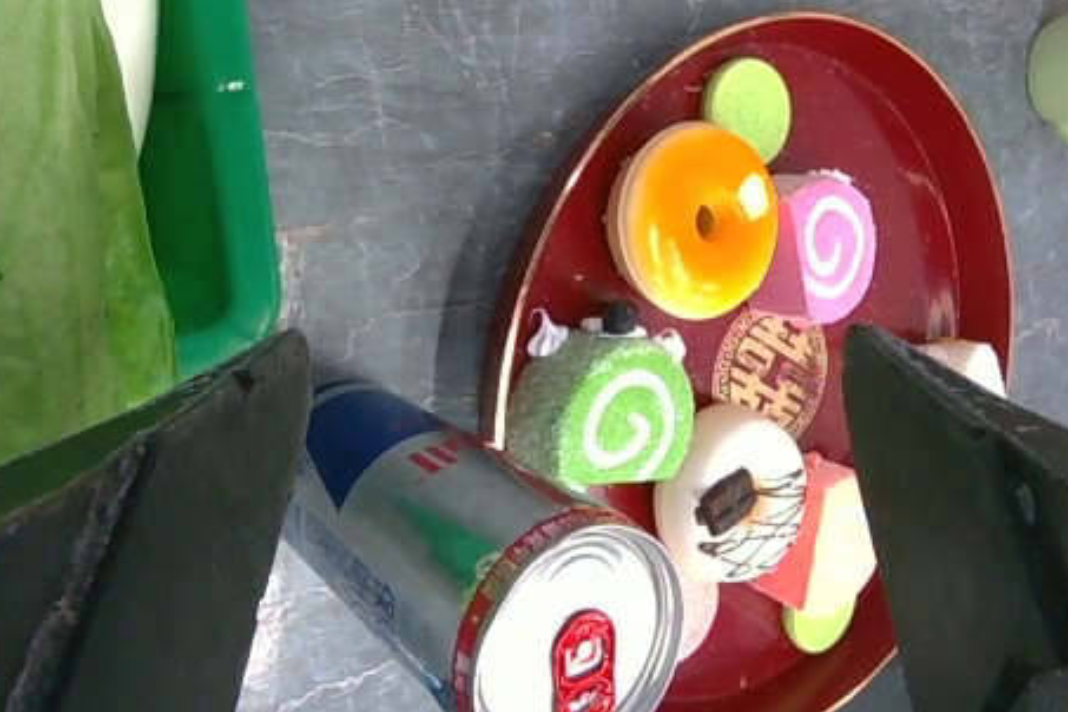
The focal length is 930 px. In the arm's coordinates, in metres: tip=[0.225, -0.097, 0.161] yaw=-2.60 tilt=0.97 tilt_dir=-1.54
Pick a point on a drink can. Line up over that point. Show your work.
Drink can: pixel (531, 607)
Where the gripper would land: (277, 265)
Offset right in the picture ≈ 0.005 m
Offset up in the picture ≈ -0.053 m
Picture right, in the arm's axes = (cos(yaw), sin(yaw)) = (cos(-2.60), sin(-2.60)) = (-0.857, -0.516)
Picture up, in the arm's axes = (-sin(yaw), cos(yaw)) = (0.516, -0.857)
Move = offset right × picture right + offset up × picture up = 0.005 × (-0.857, -0.516) + (-0.053) × (0.516, -0.857) = (-0.032, 0.043) m
New position = tip + move = (0.225, -0.097) + (-0.032, 0.043) = (0.193, -0.054) m
Length of the move = √((-0.032)² + 0.043²) = 0.054 m
Lined up to begin with (within 0.02 m)? 0.054 ≥ 0.02, so no
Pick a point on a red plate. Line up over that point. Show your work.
Red plate: pixel (878, 119)
Where the gripper would land: (277, 265)
Offset right in the picture ≈ 0.277 m
Offset up in the picture ≈ 0.051 m
Picture right, in the arm's axes = (cos(yaw), sin(yaw)) = (cos(-2.60), sin(-2.60)) = (-0.857, -0.516)
Picture up, in the arm's axes = (-sin(yaw), cos(yaw)) = (0.516, -0.857)
Move = offset right × picture right + offset up × picture up = 0.277 × (-0.857, -0.516) + 0.051 × (0.516, -0.857) = (-0.211, -0.187) m
New position = tip + move = (0.225, -0.097) + (-0.211, -0.187) = (0.014, -0.284) m
Length of the move = √((-0.211)² + (-0.187)²) = 0.282 m
Lined up to begin with (within 0.02 m)? 0.282 ≥ 0.02, so no
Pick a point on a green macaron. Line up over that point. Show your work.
Green macaron: pixel (746, 100)
Where the gripper would land: (277, 265)
Offset right in the picture ≈ 0.180 m
Offset up in the picture ≈ 0.055 m
Picture right, in the arm's axes = (cos(yaw), sin(yaw)) = (cos(-2.60), sin(-2.60)) = (-0.857, -0.516)
Picture up, in the arm's axes = (-sin(yaw), cos(yaw)) = (0.516, -0.857)
Move = offset right × picture right + offset up × picture up = 0.180 × (-0.857, -0.516) + 0.055 × (0.516, -0.857) = (-0.126, -0.140) m
New position = tip + move = (0.225, -0.097) + (-0.126, -0.140) = (0.099, -0.237) m
Length of the move = √((-0.126)² + (-0.140)²) = 0.188 m
Lined up to begin with (within 0.02 m)? 0.188 ≥ 0.02, so no
